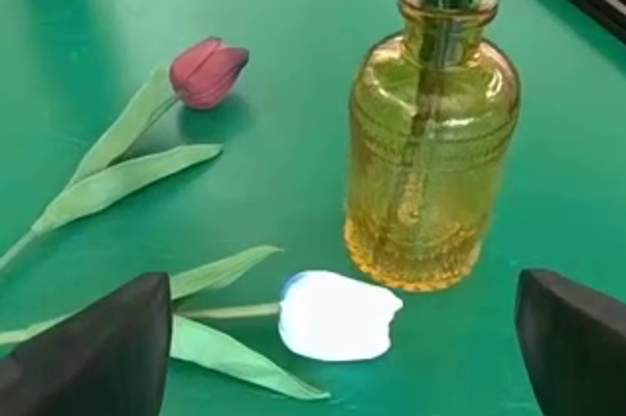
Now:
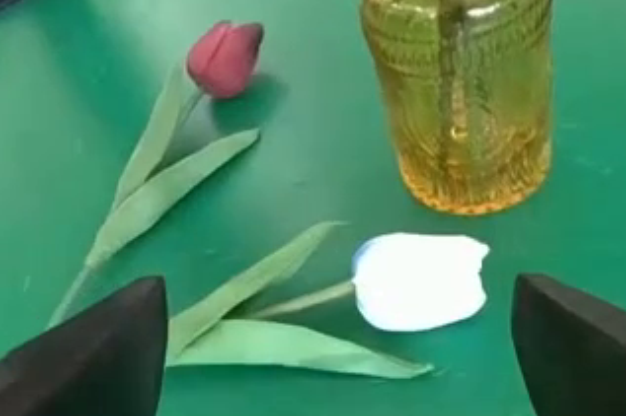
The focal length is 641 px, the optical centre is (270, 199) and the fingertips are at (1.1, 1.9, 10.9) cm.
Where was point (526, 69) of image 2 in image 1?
[478, 180]
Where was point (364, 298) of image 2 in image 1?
[286, 321]
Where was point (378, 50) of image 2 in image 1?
[356, 124]
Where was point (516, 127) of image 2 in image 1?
[459, 225]
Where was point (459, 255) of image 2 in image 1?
[376, 304]
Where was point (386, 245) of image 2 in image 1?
[316, 280]
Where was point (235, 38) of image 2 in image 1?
[222, 57]
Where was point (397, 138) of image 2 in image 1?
[352, 205]
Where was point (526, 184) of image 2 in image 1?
[454, 274]
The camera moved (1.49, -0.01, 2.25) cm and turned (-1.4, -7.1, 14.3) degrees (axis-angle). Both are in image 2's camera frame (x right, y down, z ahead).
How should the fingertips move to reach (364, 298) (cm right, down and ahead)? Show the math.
In image 1: (286, 321)
Lens distortion: small
With the camera's turn undone = (286, 321) rotated by (1.4, 7.1, -14.3) degrees = (393, 289)
Shift in x = 393 - 364 = 29 px
Pixels from centre = 393 - 270 = 123 px
Depth = (focal length · move right - pixels from centre · move ahead) / shift = (641 · 1.49 - 123 · 2.25) / 29 = (955.09 - 276.75) / 29 = 678.34 / 29 = 23.4 cm
Right of the camera = (x - centre x) · depth / focal length = (364 - 270) · 23.4 / 641 = 3.4 cm
Down from the camera = (y - centre y) · depth / focal length = (298 - 199) · 23.4 / 641 = 3.6 cm
Offset = (right, down, depth) - fingertips = (3.4, 3.6, 23.4) - (1.1, 1.9, 10.9) = (2.3, 1.7, 12.5) cm
Between the fingers? no
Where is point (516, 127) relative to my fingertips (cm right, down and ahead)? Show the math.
In image 1: (459, 225)
Lens distortion: too large to triangulate
Estimated depth ≈ 22.3 cm
Right of the camera = (x - centre x) · depth / focal length = (516 - 270) · 22.3 / 641 = 8.6 cm
Down from the camera = (y - centre y) · depth / focal length = (127 - 199) · 22.3 / 641 = -2.5 cm
Offset = (right, down, depth) - fingertips = (8.6, -2.5, 22.3) - (1.1, 1.9, 10.9) = (7.5, -4.4, 11.4) cm
Between the fingers? no
